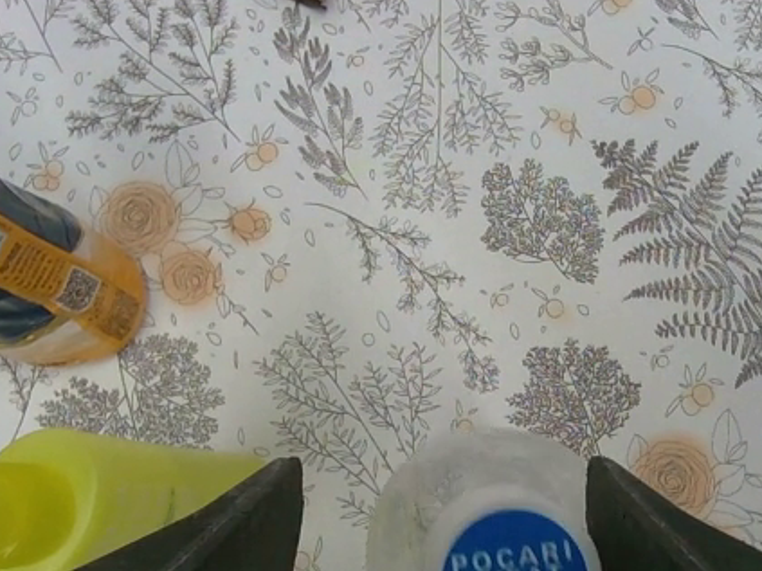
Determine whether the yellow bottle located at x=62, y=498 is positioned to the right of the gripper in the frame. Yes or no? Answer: no
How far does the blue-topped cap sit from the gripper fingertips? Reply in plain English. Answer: Roughly 4.1 cm.
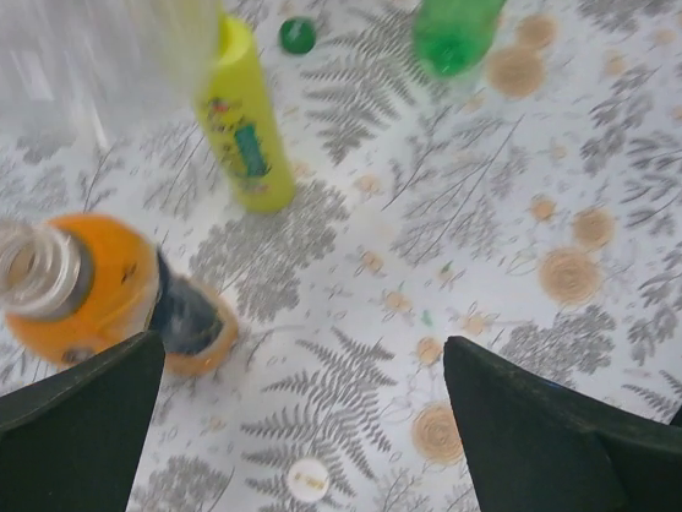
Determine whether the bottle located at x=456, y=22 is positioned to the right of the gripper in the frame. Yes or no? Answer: yes
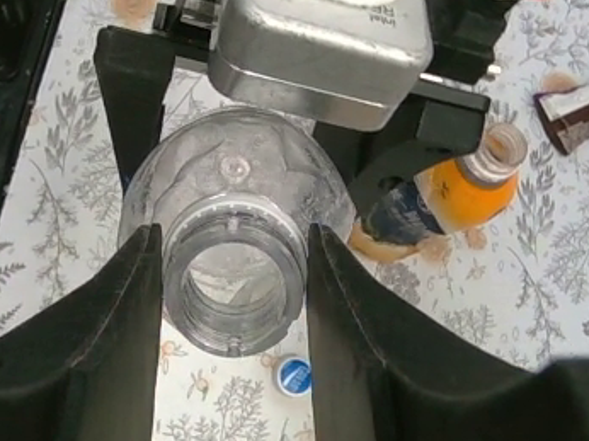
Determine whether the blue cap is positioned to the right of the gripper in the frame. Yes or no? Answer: yes
